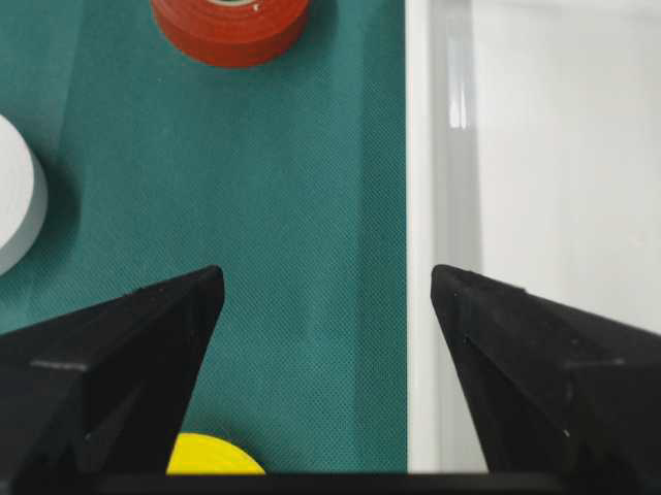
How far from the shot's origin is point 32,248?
272mm

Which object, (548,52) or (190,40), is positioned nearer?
(190,40)

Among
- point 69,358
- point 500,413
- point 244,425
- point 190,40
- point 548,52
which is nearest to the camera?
point 69,358

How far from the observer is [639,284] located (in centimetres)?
29.0

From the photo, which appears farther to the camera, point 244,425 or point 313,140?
point 313,140

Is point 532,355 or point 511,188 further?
point 511,188

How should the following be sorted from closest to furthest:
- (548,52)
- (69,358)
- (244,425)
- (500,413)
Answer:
(69,358)
(500,413)
(244,425)
(548,52)

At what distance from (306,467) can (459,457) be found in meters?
0.059

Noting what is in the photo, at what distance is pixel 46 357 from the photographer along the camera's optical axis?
9.1cm

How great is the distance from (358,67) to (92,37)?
0.121 meters

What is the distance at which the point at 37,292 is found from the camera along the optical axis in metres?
0.267

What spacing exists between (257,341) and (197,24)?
0.449 feet

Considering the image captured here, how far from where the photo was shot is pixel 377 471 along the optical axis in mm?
261

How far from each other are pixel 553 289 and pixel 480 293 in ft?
0.581

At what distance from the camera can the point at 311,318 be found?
27.5 centimetres

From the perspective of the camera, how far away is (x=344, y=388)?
0.880 ft

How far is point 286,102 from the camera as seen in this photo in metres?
0.302

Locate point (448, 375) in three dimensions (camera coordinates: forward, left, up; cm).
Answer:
(26.9, -4.9, -4.8)

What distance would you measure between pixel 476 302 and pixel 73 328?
69 mm

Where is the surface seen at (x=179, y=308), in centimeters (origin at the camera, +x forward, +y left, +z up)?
(12.4, 2.7, -1.0)

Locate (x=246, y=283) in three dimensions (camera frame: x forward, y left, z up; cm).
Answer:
(27.7, 3.3, -1.1)

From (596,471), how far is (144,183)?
0.787 ft

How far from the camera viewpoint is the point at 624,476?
77mm
